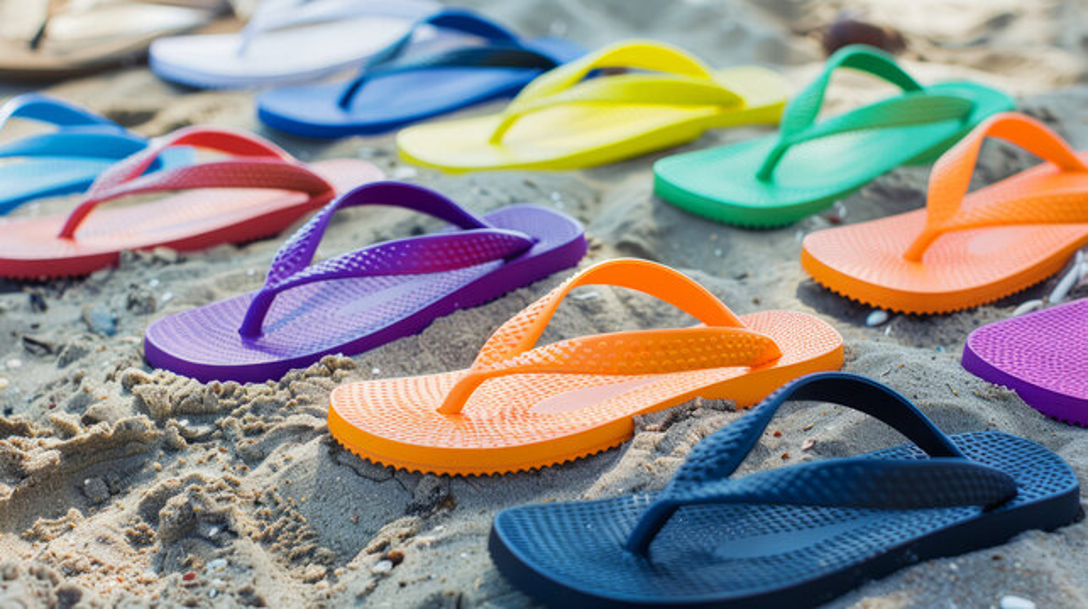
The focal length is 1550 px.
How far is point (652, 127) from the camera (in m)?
0.956
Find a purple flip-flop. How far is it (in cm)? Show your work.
Pixel: (364, 286)
Opposite edges: (148, 357), (577, 222)
Span in pixels = sqrt((577 - 148)^2 + (357 - 222)^2) = 450 px
Physical span: about 21.8 cm
Distance = focal length * physical span / span in pixels = 1550 * 21.8 / 450 = 75.1 cm
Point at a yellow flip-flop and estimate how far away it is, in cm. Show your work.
Pixel: (603, 112)
Opposite edges: (400, 149), (782, 82)
Span in pixels = sqrt((782 - 400)^2 + (149 - 82)^2) = 388 px
Physical span: about 24.0 cm
Distance = focal length * physical span / span in pixels = 1550 * 24.0 / 388 = 95.9 cm
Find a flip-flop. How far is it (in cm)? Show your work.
Pixel: (577, 381)
Opposite edges: (334, 437), (826, 325)
Span in pixels = sqrt((826 - 334)^2 + (437 - 325)^2) = 505 px
Physical span: about 21.5 cm
Distance = focal length * physical span / span in pixels = 1550 * 21.5 / 505 = 66.0 cm
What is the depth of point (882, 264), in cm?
77.5
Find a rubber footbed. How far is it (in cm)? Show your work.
Pixel: (538, 428)
Opposite edges: (335, 433), (838, 352)
Span in pixels = sqrt((838 - 335)^2 + (433 - 352)^2) = 509 px
Physical span: about 22.0 cm
Distance = focal length * physical span / span in pixels = 1550 * 22.0 / 509 = 67.0 cm
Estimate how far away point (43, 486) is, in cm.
65.4
